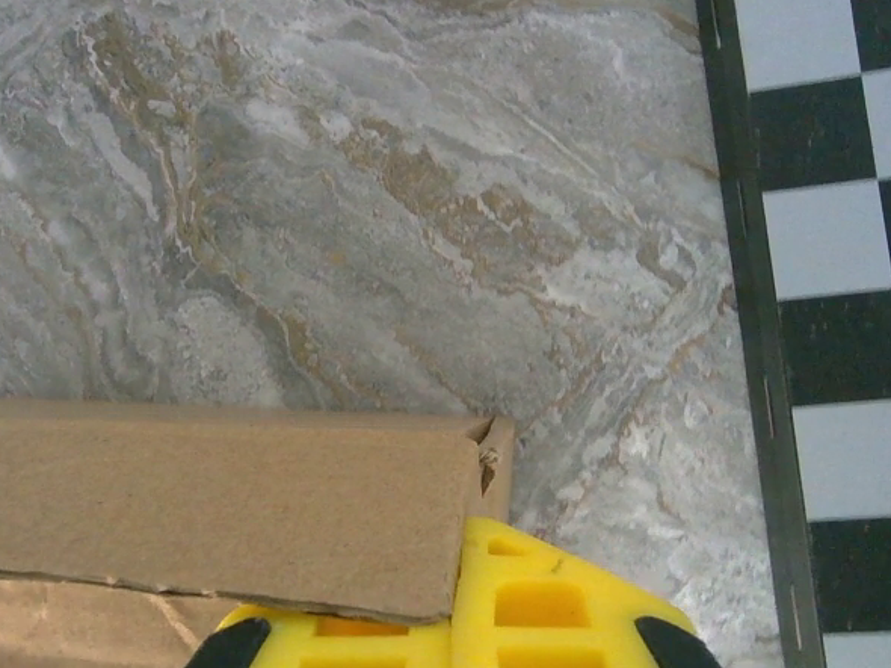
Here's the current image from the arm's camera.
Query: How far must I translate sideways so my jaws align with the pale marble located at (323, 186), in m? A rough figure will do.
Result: 0.06m left.
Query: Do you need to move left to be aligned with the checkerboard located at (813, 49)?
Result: Nope.
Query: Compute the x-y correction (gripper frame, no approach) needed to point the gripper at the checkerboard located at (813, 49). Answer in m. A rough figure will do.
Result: 0.14m right; 0.07m up.
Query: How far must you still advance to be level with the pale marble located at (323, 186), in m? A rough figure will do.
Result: About 0.22m.
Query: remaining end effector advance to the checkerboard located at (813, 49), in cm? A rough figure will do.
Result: About 17cm.
